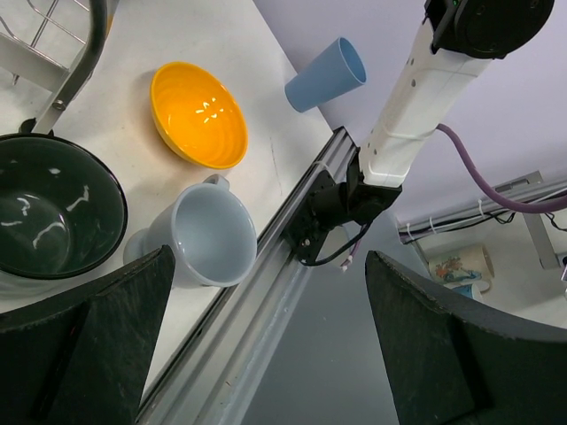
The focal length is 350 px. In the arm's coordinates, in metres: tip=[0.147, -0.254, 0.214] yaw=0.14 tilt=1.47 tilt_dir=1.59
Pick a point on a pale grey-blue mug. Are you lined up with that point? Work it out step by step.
Pale grey-blue mug: pixel (208, 234)
Spot straight below the gripper: (80, 324)
Gap right in the picture: about 0.070 m
Gap up in the picture: about 0.089 m
Picture right, in the arm's axes = (cos(yaw), sin(yaw)) = (cos(0.14), sin(0.14)) = (0.990, 0.140)
Picture up, in the arm's axes = (-sin(yaw), cos(yaw)) = (-0.140, 0.990)
Move = gap right * picture right + gap up * picture up = 0.070 * (0.990, 0.140) + 0.089 * (-0.140, 0.990) = (0.057, 0.098) m
Target = tip + move = (0.147, -0.254) + (0.057, 0.098) = (0.204, -0.156) m
Distance to move = sqrt(0.057^2 + 0.098^2) = 0.113 m
Lined up (within 0.02 m)? 0.113 >= 0.02, so no
